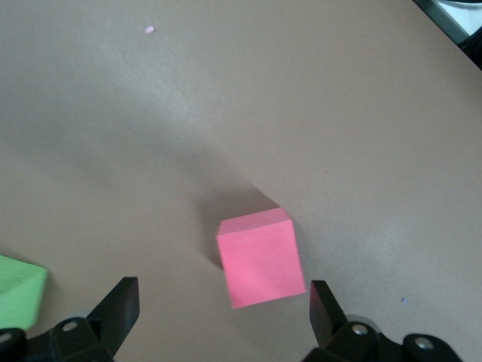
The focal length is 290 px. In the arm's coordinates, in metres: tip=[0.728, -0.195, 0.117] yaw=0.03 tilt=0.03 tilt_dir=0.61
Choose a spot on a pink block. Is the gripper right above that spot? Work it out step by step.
Pink block: pixel (257, 243)
Going straight down, the gripper lands at: (228, 259)
Gap right in the image ≈ 0.022 m
Gap up in the image ≈ 0.012 m
Image right, in the arm's axes = (cos(yaw), sin(yaw)) = (cos(0.03), sin(0.03)) = (1.000, 0.030)
Image up, in the arm's axes = (-sin(yaw), cos(yaw)) = (-0.030, 1.000)
Move = gap right × image right + gap up × image up = 0.022 × (1.000, 0.030) + 0.012 × (-0.030, 1.000) = (0.022, 0.013) m
New position = tip + move = (0.728, -0.195) + (0.022, 0.013) = (0.750, -0.182) m
Distance to move = √(0.022² + 0.013²) = 0.026 m
Lined up (within 0.02 m)? 0.026 ≥ 0.02, so no
